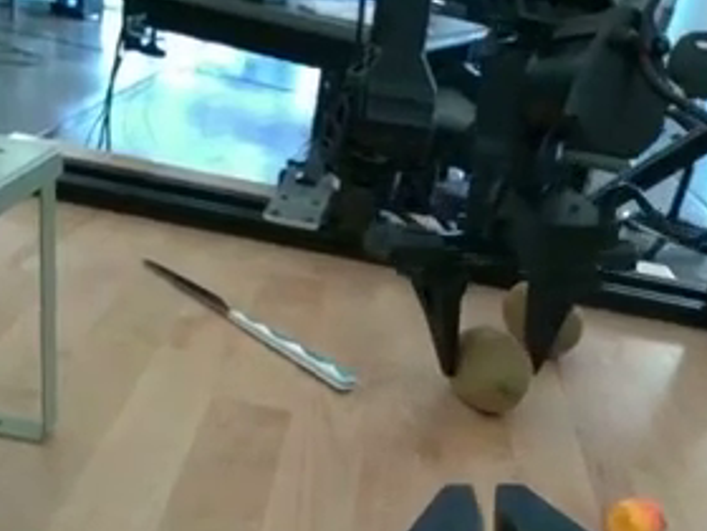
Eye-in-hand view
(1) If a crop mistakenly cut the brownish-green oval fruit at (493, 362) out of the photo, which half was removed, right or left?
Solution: right
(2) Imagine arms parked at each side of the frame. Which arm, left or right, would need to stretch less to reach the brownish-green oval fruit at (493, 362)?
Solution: right
